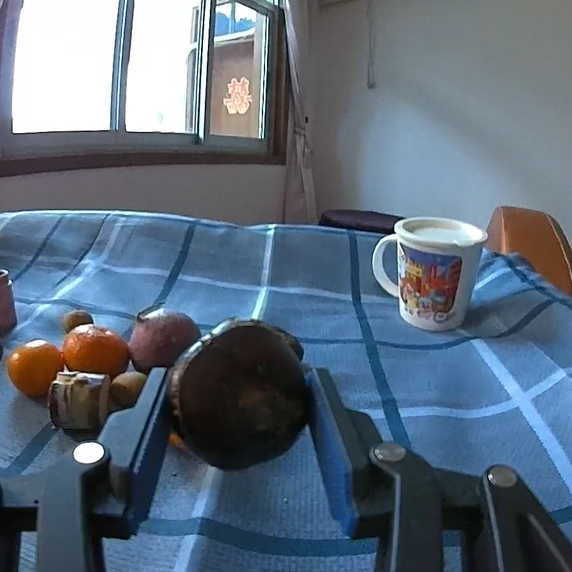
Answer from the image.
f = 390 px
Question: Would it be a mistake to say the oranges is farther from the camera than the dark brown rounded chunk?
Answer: no

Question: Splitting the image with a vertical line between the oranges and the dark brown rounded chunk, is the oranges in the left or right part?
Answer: left

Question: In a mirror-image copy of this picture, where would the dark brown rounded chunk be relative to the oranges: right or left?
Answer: left

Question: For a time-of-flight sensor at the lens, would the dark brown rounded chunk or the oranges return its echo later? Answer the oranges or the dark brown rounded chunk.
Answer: the oranges

